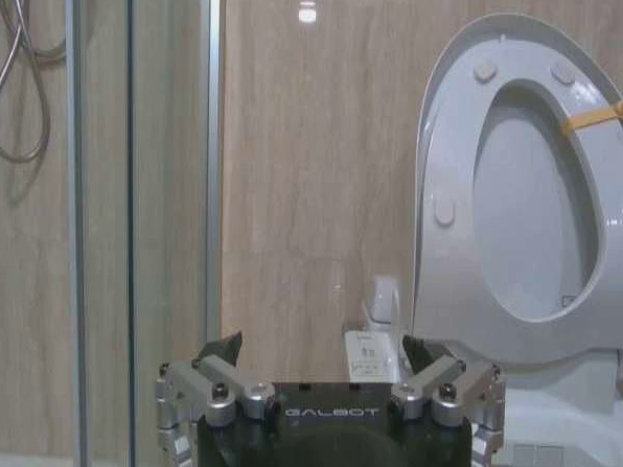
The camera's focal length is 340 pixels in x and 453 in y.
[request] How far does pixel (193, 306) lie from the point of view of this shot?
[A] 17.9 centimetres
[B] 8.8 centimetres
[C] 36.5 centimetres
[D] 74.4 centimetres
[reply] [D] 74.4 centimetres
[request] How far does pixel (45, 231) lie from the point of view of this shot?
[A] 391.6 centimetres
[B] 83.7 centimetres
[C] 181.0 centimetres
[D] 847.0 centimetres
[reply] [B] 83.7 centimetres
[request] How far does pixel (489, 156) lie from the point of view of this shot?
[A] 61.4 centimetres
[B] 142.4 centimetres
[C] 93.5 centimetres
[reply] [A] 61.4 centimetres
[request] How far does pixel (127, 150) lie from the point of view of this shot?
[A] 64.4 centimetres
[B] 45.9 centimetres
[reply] [B] 45.9 centimetres
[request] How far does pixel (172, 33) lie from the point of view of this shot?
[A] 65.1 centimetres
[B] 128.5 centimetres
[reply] [A] 65.1 centimetres
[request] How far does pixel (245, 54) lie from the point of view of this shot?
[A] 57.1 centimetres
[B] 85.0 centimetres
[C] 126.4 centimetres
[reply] [B] 85.0 centimetres
